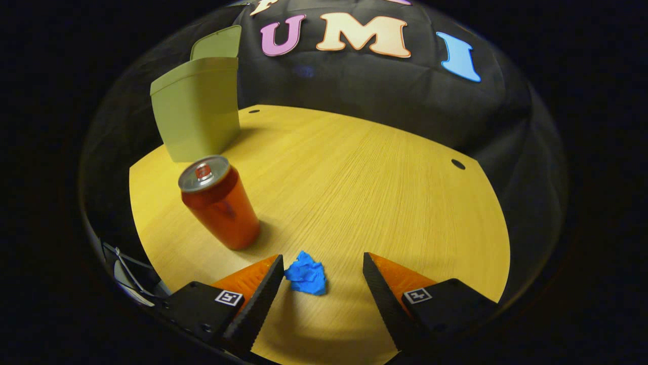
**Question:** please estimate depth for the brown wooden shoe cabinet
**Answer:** Not in this picture.

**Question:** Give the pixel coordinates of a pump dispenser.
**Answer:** Not visible.

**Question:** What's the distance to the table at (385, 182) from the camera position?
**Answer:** About 29.2 centimeters.

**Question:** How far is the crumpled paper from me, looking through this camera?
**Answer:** About 14.8 centimeters.

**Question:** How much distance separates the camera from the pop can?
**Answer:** About 11.9 centimeters.

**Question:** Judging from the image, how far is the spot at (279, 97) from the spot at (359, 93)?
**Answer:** About 41.5 centimeters.

